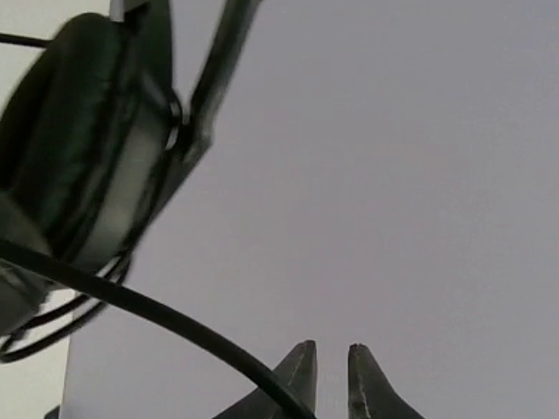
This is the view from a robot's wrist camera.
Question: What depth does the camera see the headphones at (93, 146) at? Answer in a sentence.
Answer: Looking through the camera, the headphones at (93, 146) is about 16.9 cm away.

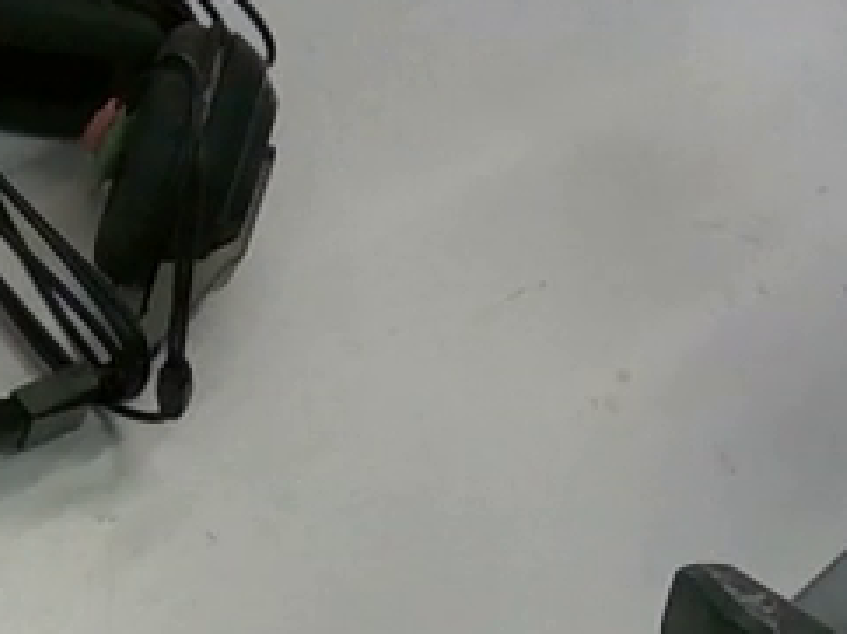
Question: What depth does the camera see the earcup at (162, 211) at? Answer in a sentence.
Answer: Looking through the camera, the earcup at (162, 211) is about 41.5 cm away.

